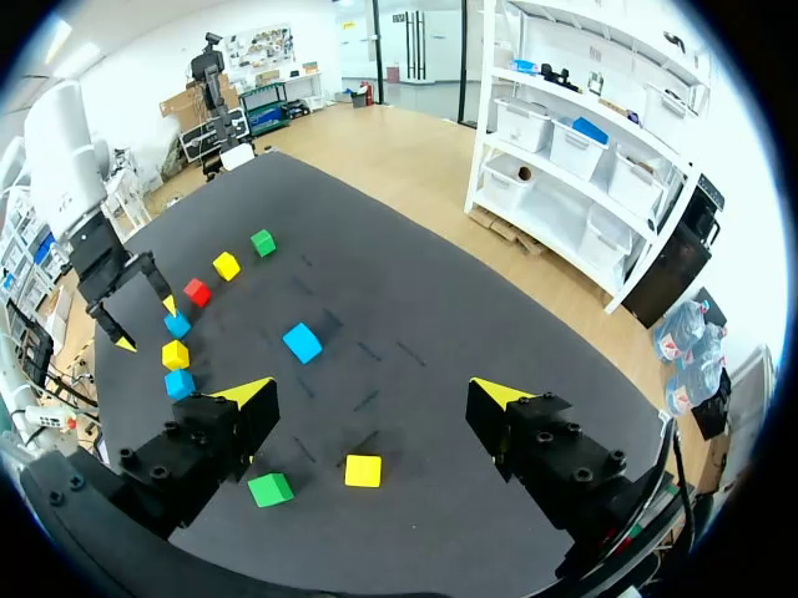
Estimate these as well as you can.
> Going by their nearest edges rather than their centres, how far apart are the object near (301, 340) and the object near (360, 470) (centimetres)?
Approx. 12.0 centimeters
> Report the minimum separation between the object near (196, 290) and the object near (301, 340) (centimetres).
Approx. 17.7 centimeters
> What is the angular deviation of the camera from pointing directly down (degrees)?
Approx. 35 degrees
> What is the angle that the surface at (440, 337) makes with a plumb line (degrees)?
Approx. 90 degrees
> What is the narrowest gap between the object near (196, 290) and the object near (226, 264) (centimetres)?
Approx. 3.2 centimeters
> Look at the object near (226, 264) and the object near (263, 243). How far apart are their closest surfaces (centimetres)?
Approx. 3.6 centimeters
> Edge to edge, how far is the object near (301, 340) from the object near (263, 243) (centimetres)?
Approx. 17.4 centimeters
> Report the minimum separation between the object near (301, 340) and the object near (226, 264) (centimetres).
Approx. 17.3 centimeters
